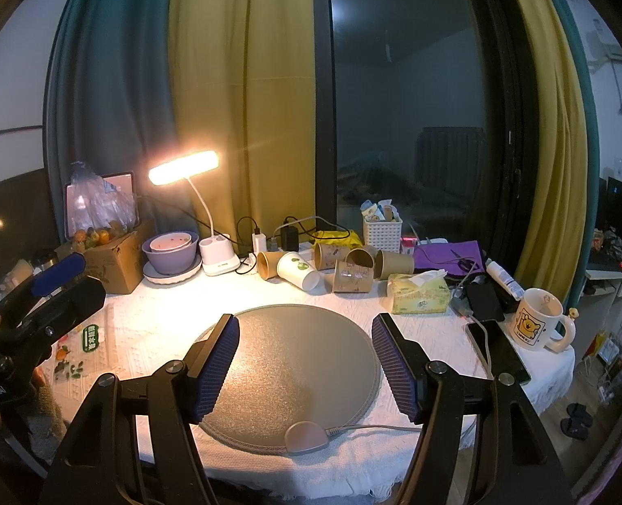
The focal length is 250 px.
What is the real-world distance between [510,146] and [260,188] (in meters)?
1.03

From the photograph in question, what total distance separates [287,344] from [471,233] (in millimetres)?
1037

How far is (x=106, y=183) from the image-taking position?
50.2 centimetres

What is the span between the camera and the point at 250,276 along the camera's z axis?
0.63 metres

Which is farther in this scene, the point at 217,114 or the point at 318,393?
the point at 217,114

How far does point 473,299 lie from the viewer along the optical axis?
17.03 inches

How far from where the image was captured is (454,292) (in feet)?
1.58

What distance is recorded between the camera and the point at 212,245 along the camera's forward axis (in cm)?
64.4

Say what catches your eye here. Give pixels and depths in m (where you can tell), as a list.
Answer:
- tissue pack [419,294]: 0.442 m
- cardboard box [113,261]: 0.461 m
- bear mug [539,318]
- phone [498,347]: 0.320 m
- puck [307,438]: 0.233 m
- white basket [382,233]: 0.641 m

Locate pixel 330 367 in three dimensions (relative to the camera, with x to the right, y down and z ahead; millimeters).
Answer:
(30, 174, 352)

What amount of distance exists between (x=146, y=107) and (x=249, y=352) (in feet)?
2.24

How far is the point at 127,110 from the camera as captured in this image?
1.590ft

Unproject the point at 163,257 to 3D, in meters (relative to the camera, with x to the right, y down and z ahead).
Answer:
(-0.369, 0.014, 0.549)

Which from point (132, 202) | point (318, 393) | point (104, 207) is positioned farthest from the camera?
point (132, 202)

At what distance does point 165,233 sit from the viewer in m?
0.65

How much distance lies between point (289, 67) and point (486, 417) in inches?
26.35

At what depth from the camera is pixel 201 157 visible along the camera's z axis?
1.486 ft

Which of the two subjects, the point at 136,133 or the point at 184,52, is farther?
the point at 136,133
